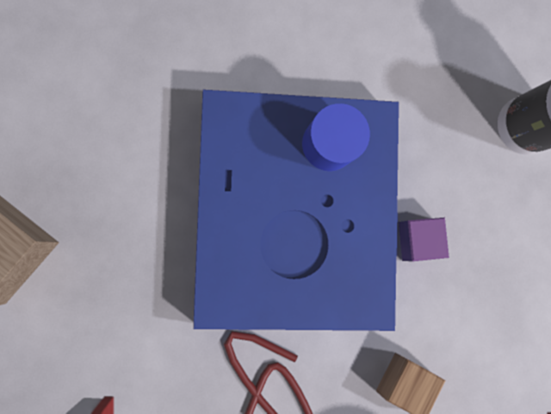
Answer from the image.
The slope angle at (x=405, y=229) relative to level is 89°.
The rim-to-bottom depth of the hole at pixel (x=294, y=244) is 0.6 cm.
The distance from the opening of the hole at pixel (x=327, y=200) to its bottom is 0.6 cm.
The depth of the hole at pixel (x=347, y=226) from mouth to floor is 0.4 cm.
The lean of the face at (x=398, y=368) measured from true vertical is 1°.
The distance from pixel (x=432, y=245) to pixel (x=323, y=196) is 9.1 cm.
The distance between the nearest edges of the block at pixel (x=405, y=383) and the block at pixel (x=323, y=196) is 2.3 cm.
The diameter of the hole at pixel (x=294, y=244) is 5.0 cm.
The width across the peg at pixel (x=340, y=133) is 4.0 cm.
